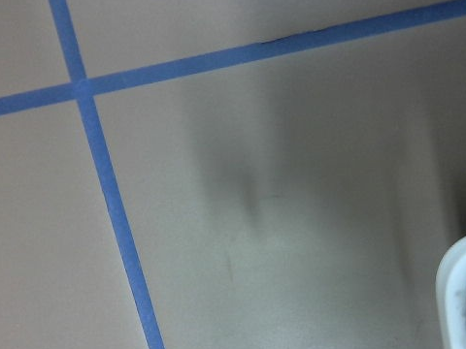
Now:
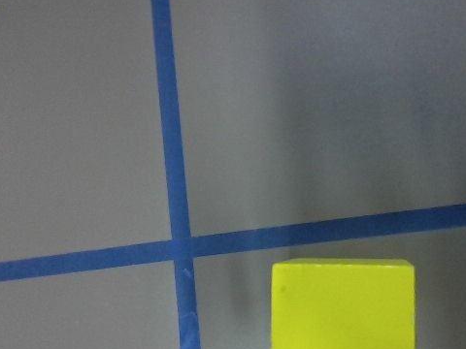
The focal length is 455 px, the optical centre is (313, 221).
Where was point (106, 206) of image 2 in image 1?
out of view
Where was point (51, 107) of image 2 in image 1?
out of view
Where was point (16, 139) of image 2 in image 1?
out of view
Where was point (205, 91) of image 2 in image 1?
out of view
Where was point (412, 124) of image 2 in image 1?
out of view
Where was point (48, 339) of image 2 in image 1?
out of view
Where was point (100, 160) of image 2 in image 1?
out of view
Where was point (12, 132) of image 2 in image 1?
out of view
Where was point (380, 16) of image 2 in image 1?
out of view
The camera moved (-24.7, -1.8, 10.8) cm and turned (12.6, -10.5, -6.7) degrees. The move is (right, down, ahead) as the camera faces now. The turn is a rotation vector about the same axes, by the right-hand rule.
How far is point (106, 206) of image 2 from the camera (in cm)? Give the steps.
Match in image 1: out of view, so can't triangulate
Depth by eye ≈ 24.2 cm
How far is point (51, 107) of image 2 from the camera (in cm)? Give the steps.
Match in image 1: out of view, so can't triangulate
Depth by eye ≈ 24.8 cm
